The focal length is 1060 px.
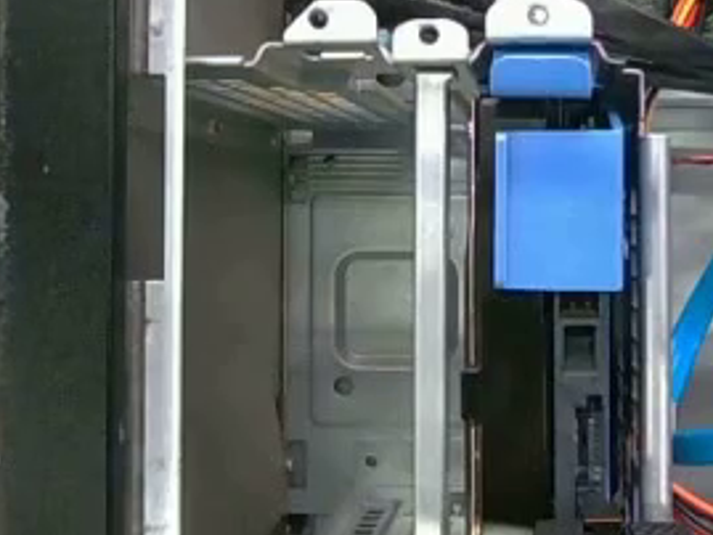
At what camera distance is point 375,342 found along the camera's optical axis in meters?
0.333

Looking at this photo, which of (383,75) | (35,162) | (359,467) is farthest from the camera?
(359,467)

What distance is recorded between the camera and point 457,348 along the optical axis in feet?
0.590

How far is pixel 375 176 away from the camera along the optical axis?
0.331m

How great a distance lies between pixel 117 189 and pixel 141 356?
0.026m

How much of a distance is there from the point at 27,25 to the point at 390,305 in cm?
18.3

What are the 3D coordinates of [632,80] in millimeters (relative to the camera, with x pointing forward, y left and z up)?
(173, -47, 32)

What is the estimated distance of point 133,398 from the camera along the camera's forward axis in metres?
0.171

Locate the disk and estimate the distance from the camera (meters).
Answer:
[560,215], 0.169 meters

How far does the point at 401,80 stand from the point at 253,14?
98 mm

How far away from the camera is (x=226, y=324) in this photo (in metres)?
0.272

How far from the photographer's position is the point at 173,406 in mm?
172

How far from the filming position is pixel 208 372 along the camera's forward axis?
25.5 cm

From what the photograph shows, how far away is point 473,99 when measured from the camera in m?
0.177

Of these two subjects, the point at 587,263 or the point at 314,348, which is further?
the point at 314,348

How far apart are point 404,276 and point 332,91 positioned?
12.0 cm

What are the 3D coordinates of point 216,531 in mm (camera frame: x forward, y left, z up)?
(257, 31, -60)

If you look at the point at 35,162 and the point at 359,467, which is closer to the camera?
the point at 35,162
